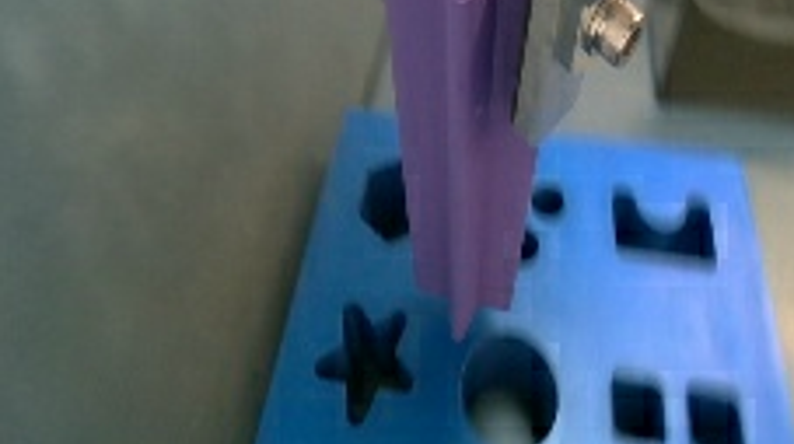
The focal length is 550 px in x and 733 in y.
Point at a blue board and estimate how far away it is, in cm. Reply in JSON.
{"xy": [638, 354], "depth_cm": 25.0}
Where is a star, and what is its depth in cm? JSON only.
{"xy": [369, 361], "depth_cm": 27.2}
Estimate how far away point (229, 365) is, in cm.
27.2
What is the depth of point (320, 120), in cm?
35.7
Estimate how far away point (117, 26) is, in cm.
27.4
